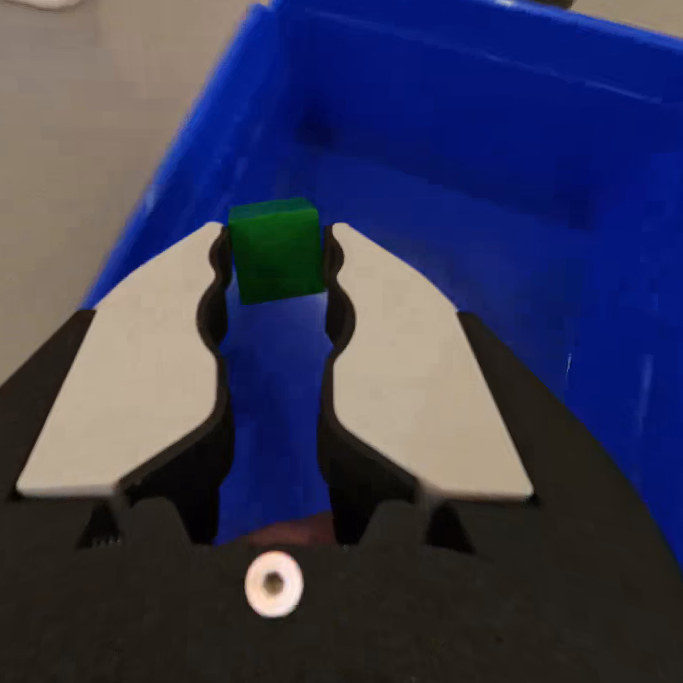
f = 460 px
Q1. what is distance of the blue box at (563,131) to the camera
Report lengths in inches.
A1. 9.2 in

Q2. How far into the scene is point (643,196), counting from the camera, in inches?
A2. 9.5 in

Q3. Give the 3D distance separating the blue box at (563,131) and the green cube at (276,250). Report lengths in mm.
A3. 186 mm

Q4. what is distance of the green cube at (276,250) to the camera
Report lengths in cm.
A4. 12.8 cm

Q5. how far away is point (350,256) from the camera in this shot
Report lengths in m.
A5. 0.109 m

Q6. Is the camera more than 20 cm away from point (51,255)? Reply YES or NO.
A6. YES

